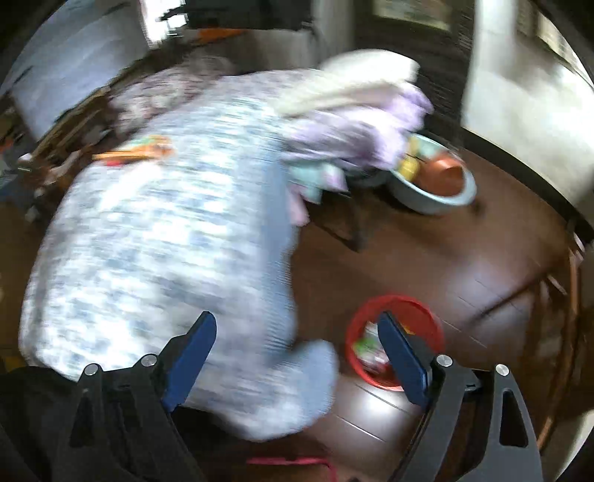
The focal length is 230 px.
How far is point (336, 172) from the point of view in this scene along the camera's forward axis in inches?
19.30

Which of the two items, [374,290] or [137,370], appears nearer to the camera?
[137,370]

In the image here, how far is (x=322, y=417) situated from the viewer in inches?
19.29

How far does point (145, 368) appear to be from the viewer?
0.209ft

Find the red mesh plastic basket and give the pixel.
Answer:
(426, 319)

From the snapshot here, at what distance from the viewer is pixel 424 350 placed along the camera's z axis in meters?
0.079

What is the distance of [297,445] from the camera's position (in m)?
0.452

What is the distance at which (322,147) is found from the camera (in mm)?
444

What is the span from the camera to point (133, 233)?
0.666 feet

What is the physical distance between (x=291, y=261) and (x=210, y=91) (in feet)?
3.936

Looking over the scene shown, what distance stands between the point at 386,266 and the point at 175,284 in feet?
2.150

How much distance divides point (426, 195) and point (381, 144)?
1.216ft

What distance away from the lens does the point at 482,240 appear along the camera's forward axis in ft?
2.261

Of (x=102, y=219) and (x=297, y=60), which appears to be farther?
(x=297, y=60)

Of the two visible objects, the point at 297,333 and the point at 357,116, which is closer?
the point at 357,116

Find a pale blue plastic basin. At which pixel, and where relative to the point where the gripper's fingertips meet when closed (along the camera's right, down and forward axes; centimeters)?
(441, 200), offset (46.7, -20.7, 49.8)

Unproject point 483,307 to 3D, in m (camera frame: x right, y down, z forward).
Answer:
(0.624, 0.185, 0.563)

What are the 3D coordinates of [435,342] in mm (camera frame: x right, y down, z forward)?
(295, 193, 400)

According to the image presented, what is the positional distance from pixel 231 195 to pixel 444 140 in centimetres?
112.5
